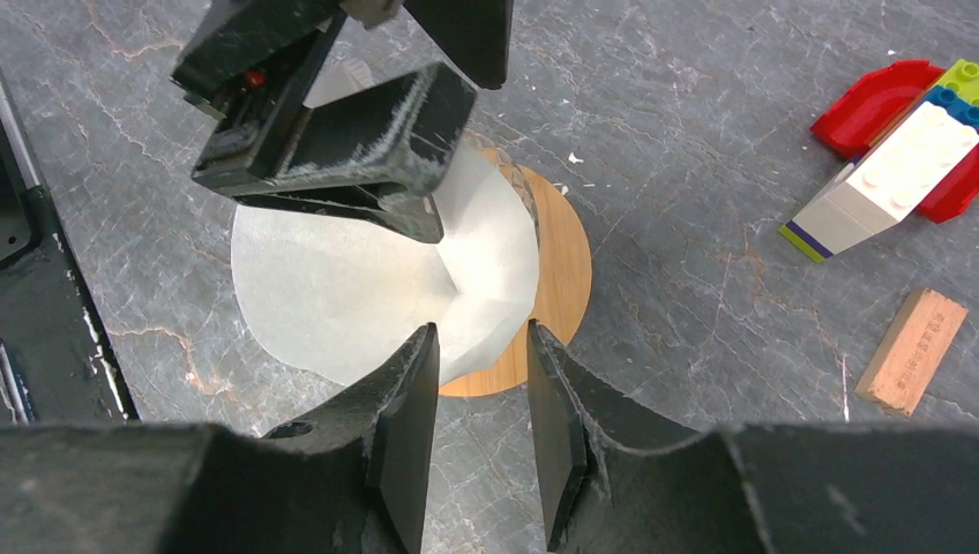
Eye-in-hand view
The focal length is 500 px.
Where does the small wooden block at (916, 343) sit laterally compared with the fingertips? right: 25.0 centimetres
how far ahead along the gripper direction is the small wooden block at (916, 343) 7.1 centimetres
